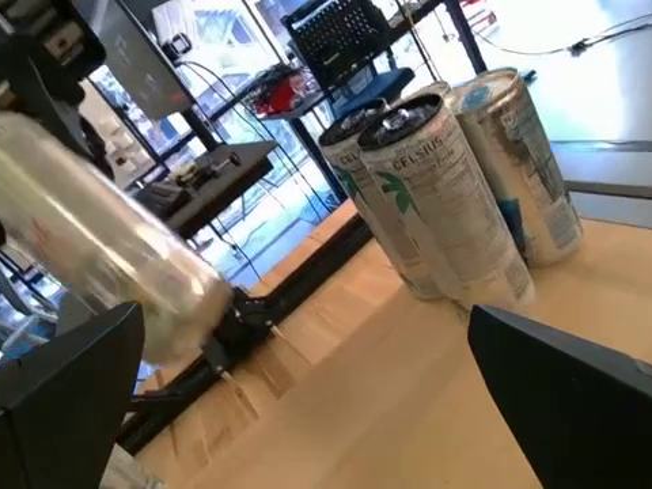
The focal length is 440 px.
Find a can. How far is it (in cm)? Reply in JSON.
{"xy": [492, 102], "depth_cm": 25.2}
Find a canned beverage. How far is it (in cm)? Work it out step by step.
Location: (417, 154)
Endpoints: (411, 235), (487, 189)
Size in the image = √((487 - 411)² + (235 - 189)²) = 89 px
Real size ≈ 5.1 cm
Distance = focal length · real size / size in the image = 440 · 5.1 / 89 = 25.2 cm
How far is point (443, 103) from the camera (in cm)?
23.7
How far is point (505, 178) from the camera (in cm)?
27.1
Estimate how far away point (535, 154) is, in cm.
26.4
